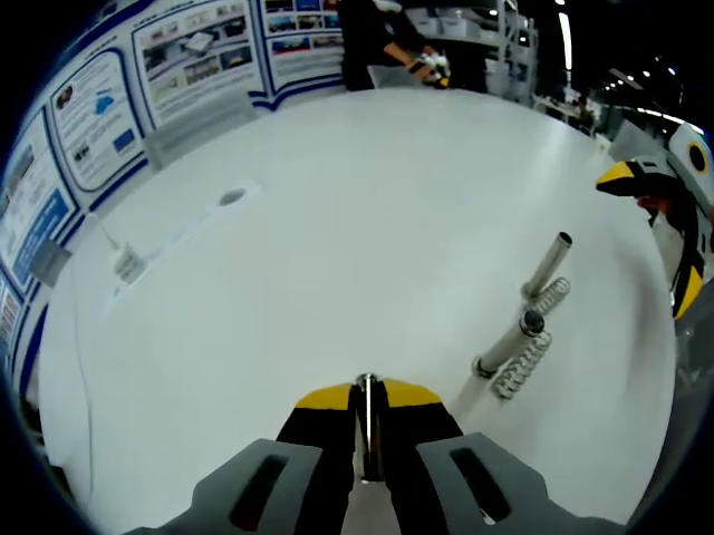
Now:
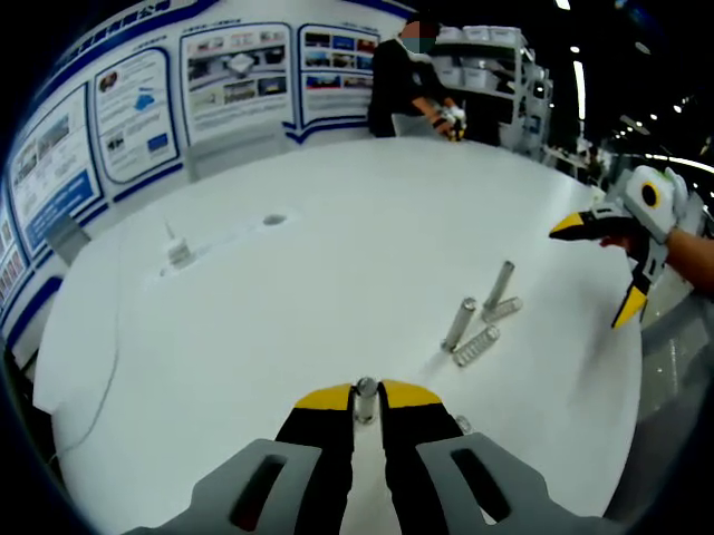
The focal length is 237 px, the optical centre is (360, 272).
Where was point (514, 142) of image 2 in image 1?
[503, 89]
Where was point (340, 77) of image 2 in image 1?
[309, 38]
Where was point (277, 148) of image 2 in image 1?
[244, 120]
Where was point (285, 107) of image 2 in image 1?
[252, 76]
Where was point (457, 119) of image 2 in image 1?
[439, 65]
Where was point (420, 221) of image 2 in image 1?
[417, 173]
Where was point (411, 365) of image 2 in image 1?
hidden
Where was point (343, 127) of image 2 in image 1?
[317, 88]
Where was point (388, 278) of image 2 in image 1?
[384, 261]
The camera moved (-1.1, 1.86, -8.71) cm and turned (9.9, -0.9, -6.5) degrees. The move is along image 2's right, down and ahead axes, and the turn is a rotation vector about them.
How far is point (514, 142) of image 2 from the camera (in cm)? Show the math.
Same point in image 1: (503, 89)
Lens distortion: too large to triangulate
Depth ≈ 161.9 cm
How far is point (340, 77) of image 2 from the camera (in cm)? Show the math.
Same point in image 1: (309, 38)
Lens distortion: too large to triangulate
Depth ≈ 167.4 cm
